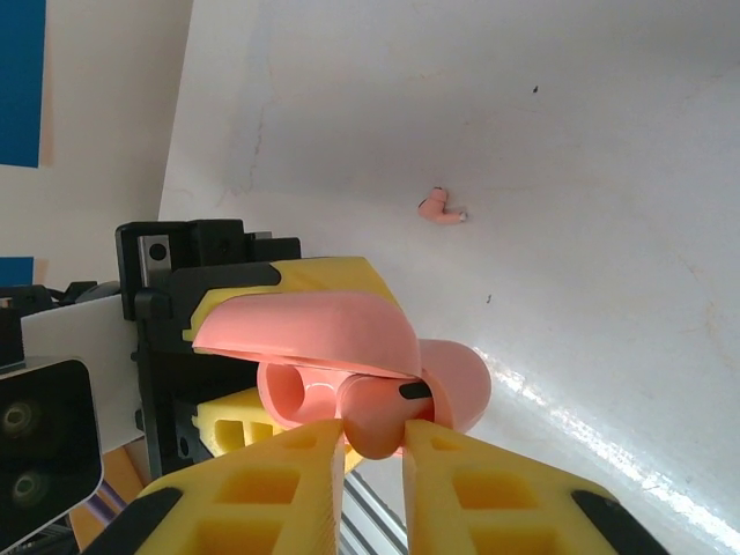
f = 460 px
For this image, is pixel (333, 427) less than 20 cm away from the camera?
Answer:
Yes
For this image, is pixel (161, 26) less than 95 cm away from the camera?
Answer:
Yes
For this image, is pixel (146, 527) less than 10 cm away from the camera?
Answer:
Yes
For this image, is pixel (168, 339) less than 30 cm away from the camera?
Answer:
Yes
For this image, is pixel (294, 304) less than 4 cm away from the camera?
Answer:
No
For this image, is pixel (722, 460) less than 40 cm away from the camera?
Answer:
Yes
